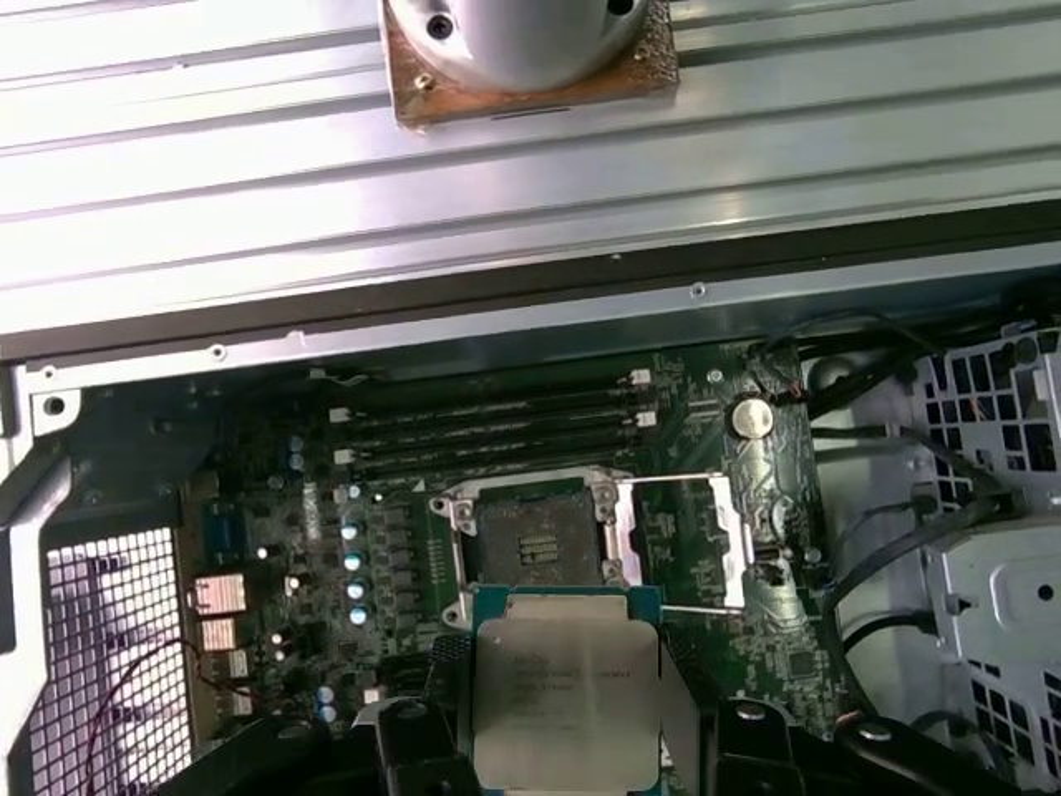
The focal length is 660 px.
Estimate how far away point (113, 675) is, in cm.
33.5
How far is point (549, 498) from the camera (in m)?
0.327
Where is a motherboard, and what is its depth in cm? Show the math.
Location: (373, 496)
Opposite edges: (205, 572), (822, 536)
Size in the image = √((822 − 205)² + (572 − 536)²) = 618 px
Actual size ≈ 30.0 cm
Distance = focal length × actual size / size in the image = 660 × 30.0 / 618 = 32.0 cm
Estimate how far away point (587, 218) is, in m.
0.361
